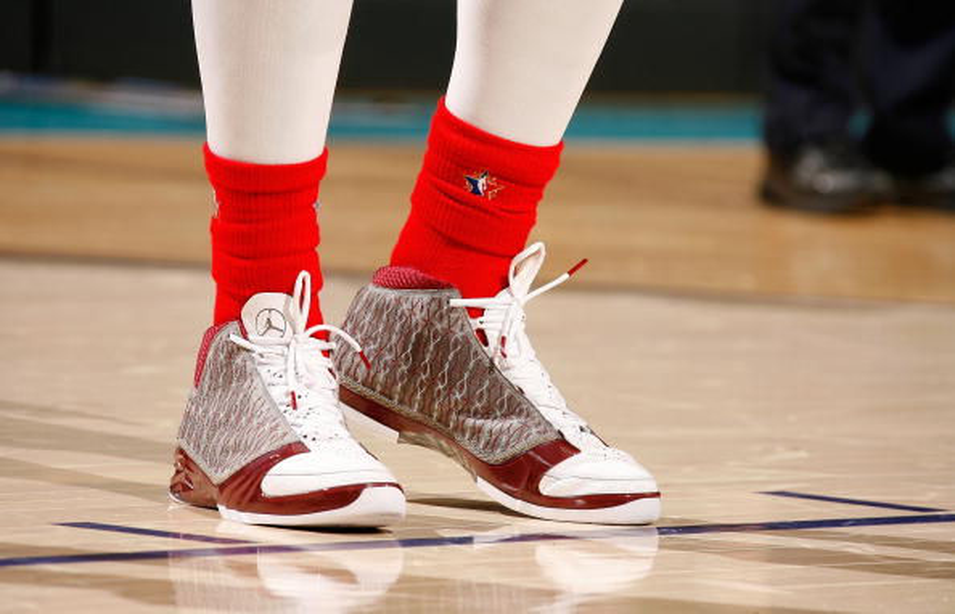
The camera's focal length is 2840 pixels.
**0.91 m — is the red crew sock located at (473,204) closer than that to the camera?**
no

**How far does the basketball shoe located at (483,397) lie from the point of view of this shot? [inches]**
It's 86.8 in away.

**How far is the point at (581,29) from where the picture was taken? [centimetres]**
The depth is 218.2 cm.

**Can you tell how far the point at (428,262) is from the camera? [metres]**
The camera is 2.249 m from the point at (428,262).

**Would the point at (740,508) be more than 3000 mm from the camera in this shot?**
no

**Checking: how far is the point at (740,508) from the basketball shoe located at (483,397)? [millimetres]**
Around 216 mm, point to point.

